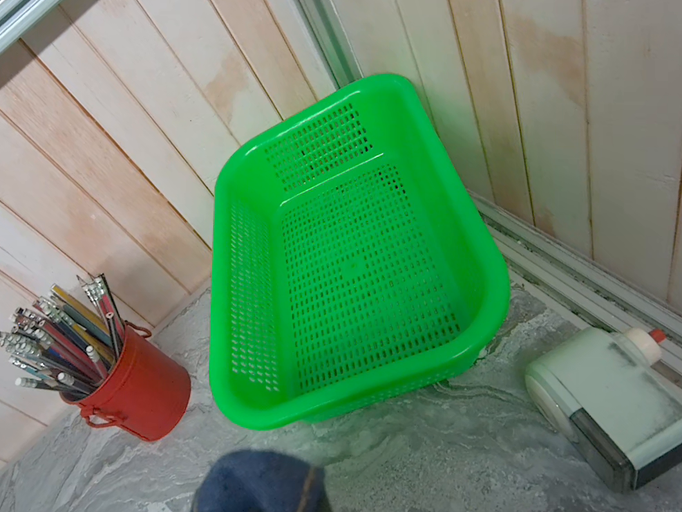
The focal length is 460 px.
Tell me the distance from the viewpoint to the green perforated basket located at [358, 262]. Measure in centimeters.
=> Somewhere near 54 centimeters.
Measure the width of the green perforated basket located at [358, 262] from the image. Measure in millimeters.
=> About 267 millimeters, judging by the image.
